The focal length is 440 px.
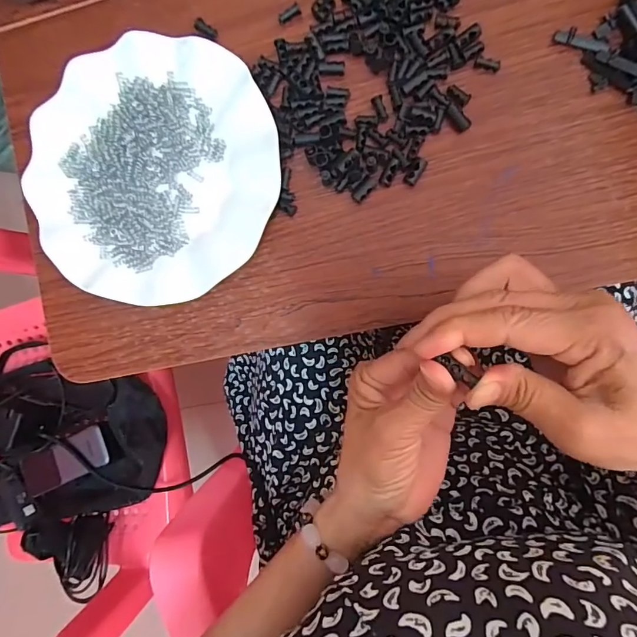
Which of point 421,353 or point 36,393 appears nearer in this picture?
point 421,353

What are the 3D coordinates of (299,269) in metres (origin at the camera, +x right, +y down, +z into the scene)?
(-0.014, -0.036, 0.324)

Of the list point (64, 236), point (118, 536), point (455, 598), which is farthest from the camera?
point (118, 536)

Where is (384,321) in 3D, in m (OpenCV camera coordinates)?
(0.048, 0.002, 0.318)

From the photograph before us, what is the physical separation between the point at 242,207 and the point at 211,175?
38 millimetres

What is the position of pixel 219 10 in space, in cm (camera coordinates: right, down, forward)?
(-7.6, -23.5, 33.2)

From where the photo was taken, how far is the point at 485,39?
0.30 m

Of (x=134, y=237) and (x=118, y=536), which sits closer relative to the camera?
(x=134, y=237)

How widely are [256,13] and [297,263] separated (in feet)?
0.62

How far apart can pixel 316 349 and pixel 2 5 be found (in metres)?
0.40

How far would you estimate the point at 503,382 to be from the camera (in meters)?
0.21

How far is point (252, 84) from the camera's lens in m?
0.30

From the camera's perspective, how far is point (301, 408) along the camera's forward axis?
426 mm

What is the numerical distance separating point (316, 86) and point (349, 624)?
32.4 cm

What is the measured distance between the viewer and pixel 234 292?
33.1cm

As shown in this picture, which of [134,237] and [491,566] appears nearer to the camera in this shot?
[491,566]

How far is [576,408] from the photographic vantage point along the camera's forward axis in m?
0.20

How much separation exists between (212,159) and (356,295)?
0.15 meters

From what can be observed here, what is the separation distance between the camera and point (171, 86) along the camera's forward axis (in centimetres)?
31.6

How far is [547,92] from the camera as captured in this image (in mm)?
297

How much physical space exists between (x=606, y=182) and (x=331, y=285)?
0.650 ft

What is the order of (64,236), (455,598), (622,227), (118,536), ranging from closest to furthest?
(455,598) → (622,227) → (64,236) → (118,536)

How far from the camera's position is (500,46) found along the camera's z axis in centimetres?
29.7
